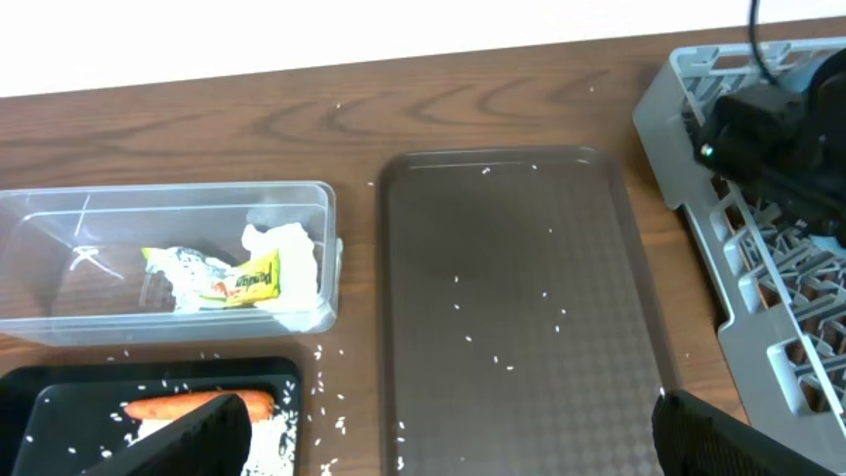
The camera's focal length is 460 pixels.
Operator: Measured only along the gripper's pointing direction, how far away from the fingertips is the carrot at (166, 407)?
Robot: About 9.5 inches, forward only.
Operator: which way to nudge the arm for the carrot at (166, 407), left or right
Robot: I'm going with left.
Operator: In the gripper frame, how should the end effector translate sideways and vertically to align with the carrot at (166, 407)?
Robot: It's 10.4 inches to the left and 9.4 inches down.
